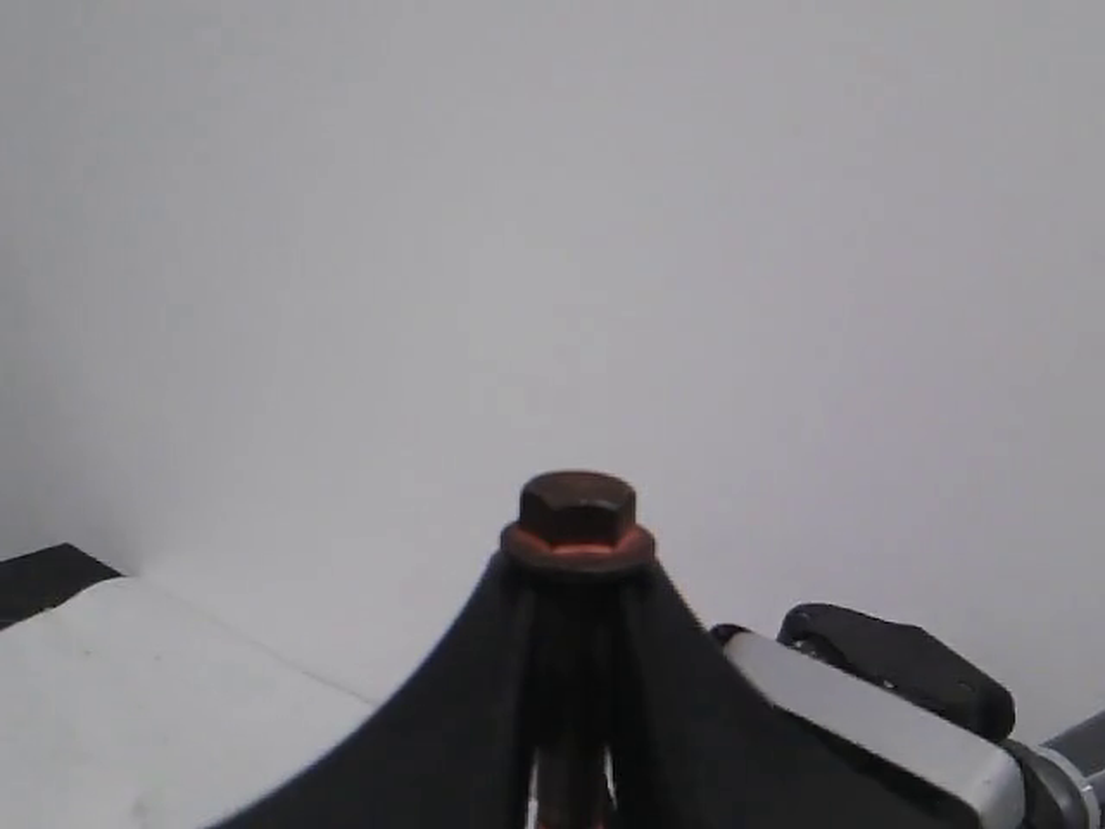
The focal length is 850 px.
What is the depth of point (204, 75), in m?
0.62
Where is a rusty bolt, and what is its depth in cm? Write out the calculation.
Position in the image: (577, 517)
Opposite edges: (515, 521), (634, 521)
Size in pixels = 634 - 515 = 119 px
Physical size ≈ 1.5 cm
Distance = focal length · physical size / size in pixels = 850 · 1.5 / 119 = 10.7 cm
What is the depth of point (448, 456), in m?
0.62
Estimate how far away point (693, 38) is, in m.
0.51
